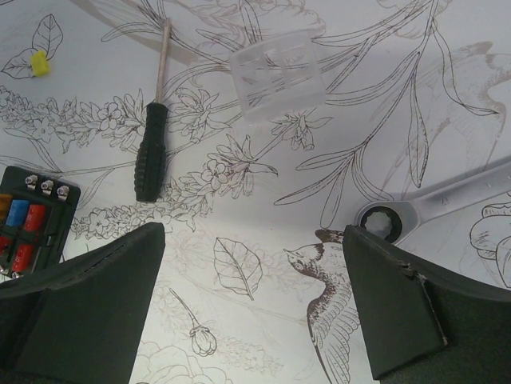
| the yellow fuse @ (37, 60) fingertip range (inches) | 9.9 |
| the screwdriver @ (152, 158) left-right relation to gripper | left |
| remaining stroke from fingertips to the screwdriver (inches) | 3.3 |
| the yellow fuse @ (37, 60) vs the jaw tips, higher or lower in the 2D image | higher |
